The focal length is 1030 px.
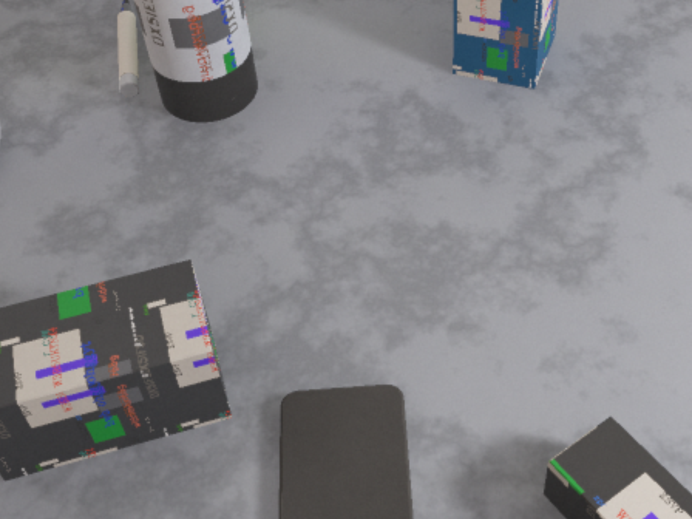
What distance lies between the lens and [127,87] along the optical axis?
79.3cm

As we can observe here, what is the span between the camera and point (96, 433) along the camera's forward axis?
582mm

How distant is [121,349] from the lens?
1.837ft

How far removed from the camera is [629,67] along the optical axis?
0.784 metres

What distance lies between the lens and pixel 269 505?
0.571 metres

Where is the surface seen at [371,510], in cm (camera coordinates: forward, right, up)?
(55.5, 1.4, -13.5)

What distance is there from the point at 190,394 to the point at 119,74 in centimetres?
32.6

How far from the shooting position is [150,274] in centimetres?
59.3

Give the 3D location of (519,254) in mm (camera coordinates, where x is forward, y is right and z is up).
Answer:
(673, 114, 4)

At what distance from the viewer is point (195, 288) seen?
0.584 meters

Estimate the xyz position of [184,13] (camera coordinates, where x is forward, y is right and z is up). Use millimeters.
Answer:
(701, -110, 168)

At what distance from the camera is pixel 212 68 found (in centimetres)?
74.1

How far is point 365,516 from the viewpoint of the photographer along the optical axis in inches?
21.79
